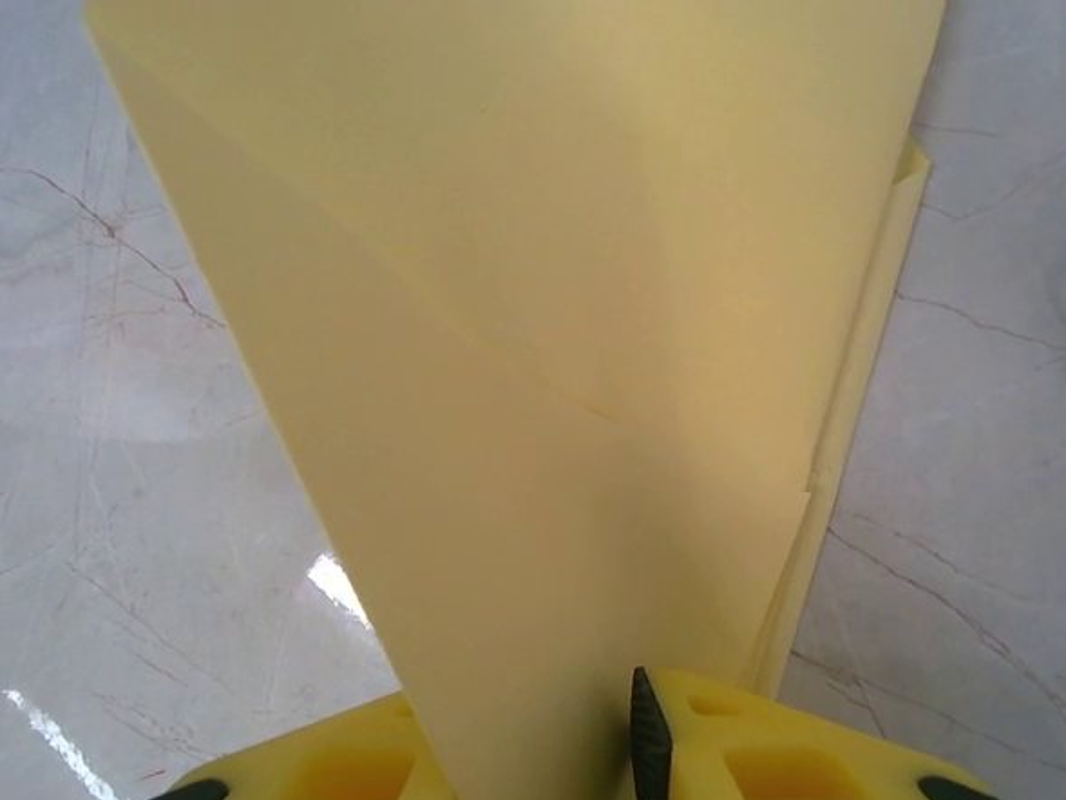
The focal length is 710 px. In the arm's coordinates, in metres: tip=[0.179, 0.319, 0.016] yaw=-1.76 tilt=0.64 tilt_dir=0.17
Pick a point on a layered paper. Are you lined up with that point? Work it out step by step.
Layered paper: pixel (529, 326)
Spot straight below the gripper: (567, 705)
Error right in the picture ~ -0.005 m
Error up in the picture ~ 0.052 m
Picture right, in the arm's axes = (cos(yaw), sin(yaw)) = (cos(-1.76), sin(-1.76)) = (-0.188, -0.982)
Picture up, in the arm's axes = (-sin(yaw), cos(yaw)) = (0.982, -0.188)
Move = error right * picture right + error up * picture up = -0.005 * (-0.188, -0.982) + 0.052 * (0.982, -0.188) = (0.052, -0.005) m
Target = tip + move = (0.179, 0.319) + (0.052, -0.005) = (0.231, 0.314) m
Distance to move = sqrt(0.052**2 + (-0.005)**2) = 0.052 m
Lined up (within 0.02 m)? 0.052 >= 0.02, so no
